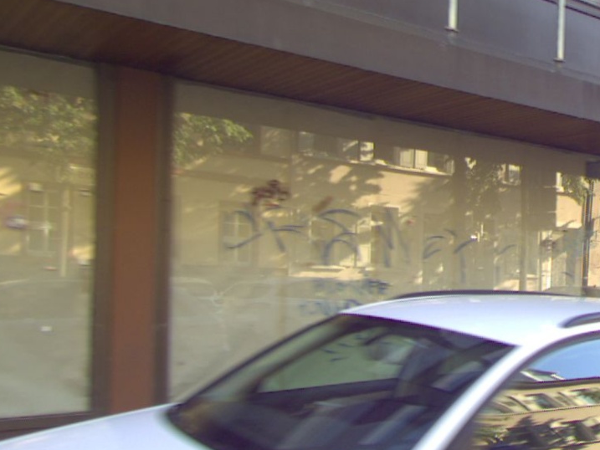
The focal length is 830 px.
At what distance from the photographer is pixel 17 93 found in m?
6.65

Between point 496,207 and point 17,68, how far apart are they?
4.66m

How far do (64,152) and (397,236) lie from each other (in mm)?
3048

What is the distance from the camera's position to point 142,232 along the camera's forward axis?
22.9 feet

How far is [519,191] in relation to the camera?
893cm

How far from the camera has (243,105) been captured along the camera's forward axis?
7.47m

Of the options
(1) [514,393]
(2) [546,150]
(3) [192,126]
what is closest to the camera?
(1) [514,393]

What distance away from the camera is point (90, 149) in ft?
22.6

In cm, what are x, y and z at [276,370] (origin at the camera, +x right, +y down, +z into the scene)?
(-10, 61, 370)

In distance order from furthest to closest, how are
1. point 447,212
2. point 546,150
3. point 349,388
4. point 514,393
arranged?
point 546,150 > point 447,212 > point 514,393 > point 349,388

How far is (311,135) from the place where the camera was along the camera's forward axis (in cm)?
777

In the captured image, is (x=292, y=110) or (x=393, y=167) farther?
(x=393, y=167)

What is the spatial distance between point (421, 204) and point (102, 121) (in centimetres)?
305

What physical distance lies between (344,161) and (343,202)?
14.5 inches

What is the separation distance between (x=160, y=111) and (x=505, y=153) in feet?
12.2

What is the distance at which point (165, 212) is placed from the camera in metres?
7.05

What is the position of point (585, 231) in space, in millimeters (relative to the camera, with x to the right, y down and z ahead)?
(3324, 47, 9376)

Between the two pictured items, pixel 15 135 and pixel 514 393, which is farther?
pixel 15 135

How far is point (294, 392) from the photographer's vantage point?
3.74 meters

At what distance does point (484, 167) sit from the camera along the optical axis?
8.70 m

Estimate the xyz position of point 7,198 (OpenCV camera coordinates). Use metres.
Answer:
(-2.04, -0.16, 6.61)

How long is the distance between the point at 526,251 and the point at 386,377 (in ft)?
18.5
